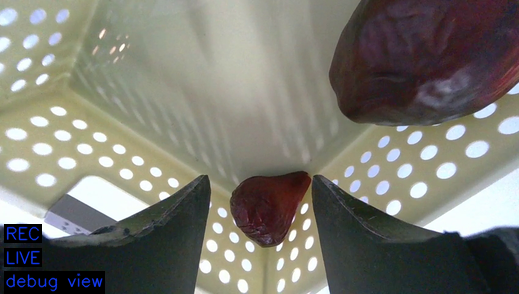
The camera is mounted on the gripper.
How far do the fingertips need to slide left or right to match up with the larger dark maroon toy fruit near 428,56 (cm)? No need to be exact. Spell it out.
six centimetres to the right

